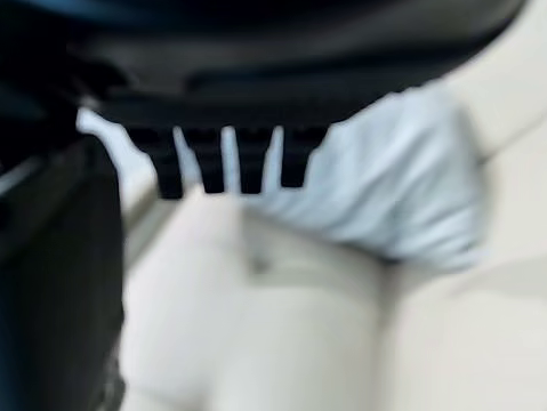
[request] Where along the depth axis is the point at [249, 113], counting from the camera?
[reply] around 2.9 inches
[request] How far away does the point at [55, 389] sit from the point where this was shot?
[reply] around 2.4 inches
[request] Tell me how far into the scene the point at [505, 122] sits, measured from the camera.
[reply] around 17.6 inches
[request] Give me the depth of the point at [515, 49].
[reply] around 18.8 inches
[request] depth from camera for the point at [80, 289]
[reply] around 2.4 inches
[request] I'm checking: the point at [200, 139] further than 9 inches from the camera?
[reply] no
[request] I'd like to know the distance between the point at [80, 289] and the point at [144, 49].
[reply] around 1.7 inches
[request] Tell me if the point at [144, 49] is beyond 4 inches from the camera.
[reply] no
